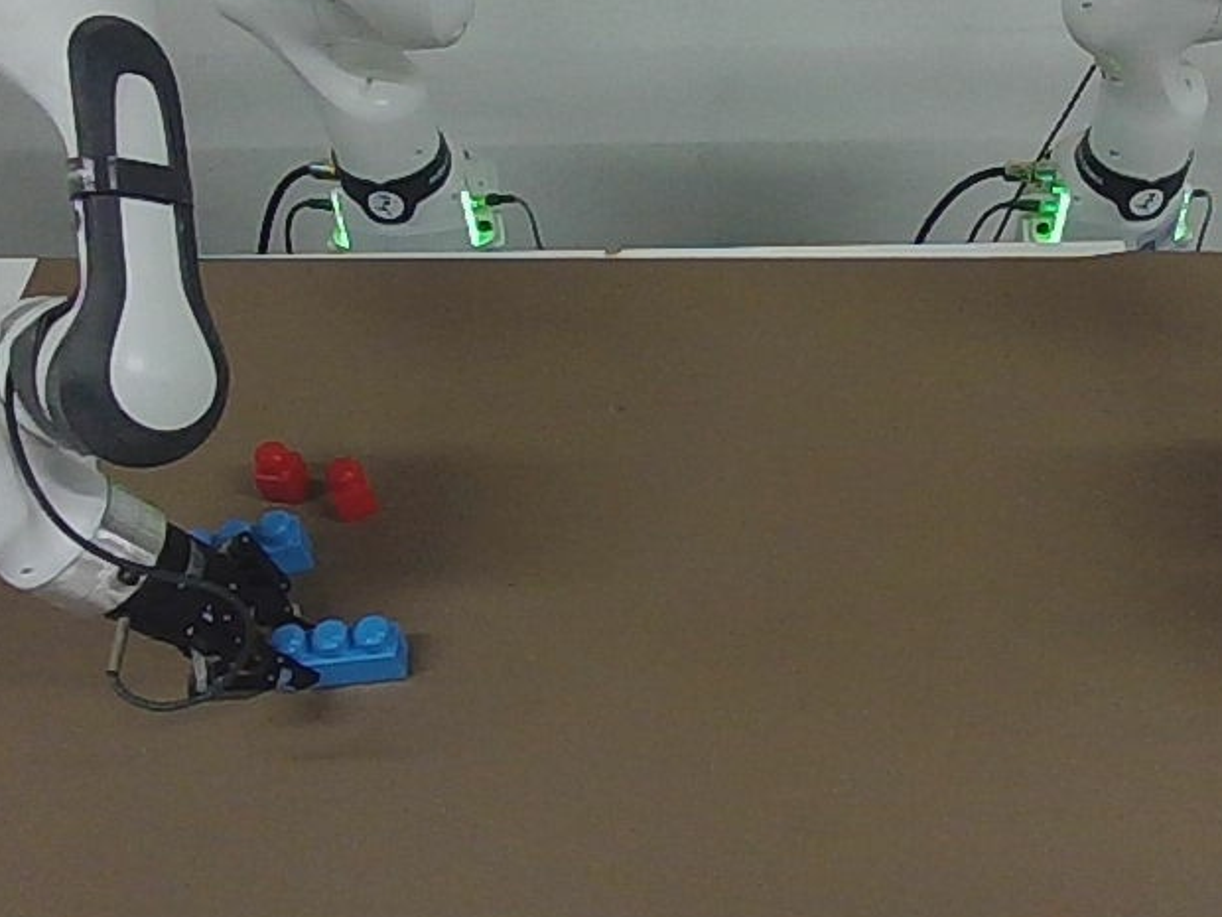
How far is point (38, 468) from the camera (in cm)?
73.1
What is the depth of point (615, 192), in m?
1.958
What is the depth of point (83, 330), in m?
0.682
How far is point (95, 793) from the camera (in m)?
0.904
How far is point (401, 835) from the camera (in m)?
0.891
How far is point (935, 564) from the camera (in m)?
1.036
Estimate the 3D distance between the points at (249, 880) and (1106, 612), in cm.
69.3
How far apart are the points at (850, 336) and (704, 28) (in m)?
0.773
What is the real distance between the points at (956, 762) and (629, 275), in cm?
59.6
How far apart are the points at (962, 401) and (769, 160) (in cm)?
93.0
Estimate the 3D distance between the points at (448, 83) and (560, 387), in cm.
86.8
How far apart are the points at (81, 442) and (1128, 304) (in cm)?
92.4
